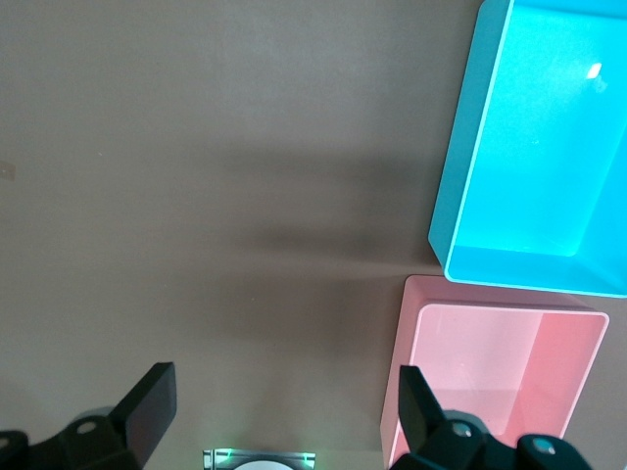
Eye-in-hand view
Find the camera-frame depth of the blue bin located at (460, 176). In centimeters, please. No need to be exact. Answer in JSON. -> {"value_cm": 42}
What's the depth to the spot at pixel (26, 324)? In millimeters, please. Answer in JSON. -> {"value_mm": 566}
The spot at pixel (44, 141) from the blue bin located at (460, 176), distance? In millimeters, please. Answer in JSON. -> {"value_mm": 511}
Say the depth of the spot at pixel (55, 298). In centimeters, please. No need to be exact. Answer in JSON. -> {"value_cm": 55}
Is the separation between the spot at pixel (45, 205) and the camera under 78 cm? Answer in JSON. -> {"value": true}
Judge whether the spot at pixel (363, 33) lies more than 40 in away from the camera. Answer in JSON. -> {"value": false}
